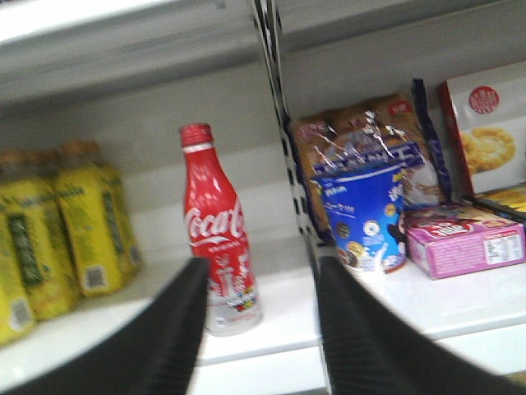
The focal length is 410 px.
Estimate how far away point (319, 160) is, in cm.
55.6
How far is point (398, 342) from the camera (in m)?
0.074
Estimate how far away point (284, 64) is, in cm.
61.1
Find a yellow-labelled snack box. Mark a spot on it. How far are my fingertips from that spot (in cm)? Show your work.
Where the fingertips would meet: at (264, 285), depth: about 12.0 cm
Yellow-labelled snack box: at (28, 197), depth: about 48.0 cm
Ahead = object depth - fingertip depth = 48.0 - 12.0 = 36.0 cm
Right of the fingertips: about -27.8 cm
Down from the fingertips: about -1.4 cm
Straight-line distance = sqrt(ahead^2 + right^2 + down^2) = sqrt(36.0^2 + (-27.8)^2 + (-1.4)^2) = 45.5 cm
